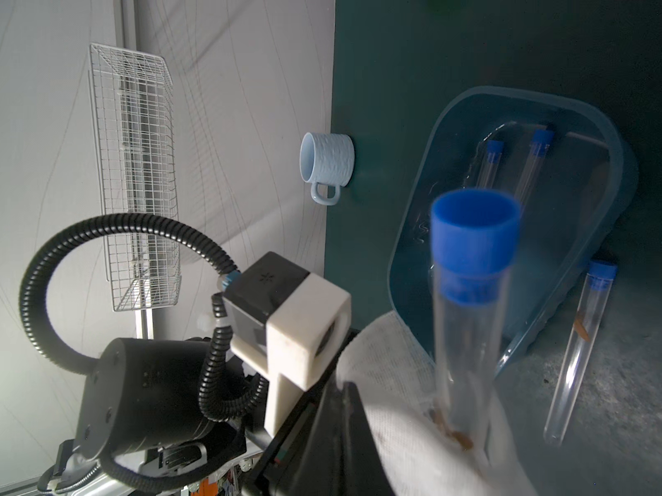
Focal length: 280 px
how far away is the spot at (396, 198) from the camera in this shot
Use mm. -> 436 mm
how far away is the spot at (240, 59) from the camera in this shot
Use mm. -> 571 mm
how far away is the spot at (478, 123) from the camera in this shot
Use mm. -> 279 mm
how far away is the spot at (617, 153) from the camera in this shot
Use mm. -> 154 mm
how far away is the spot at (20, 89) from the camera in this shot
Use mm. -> 464 mm
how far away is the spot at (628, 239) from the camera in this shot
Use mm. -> 197 mm
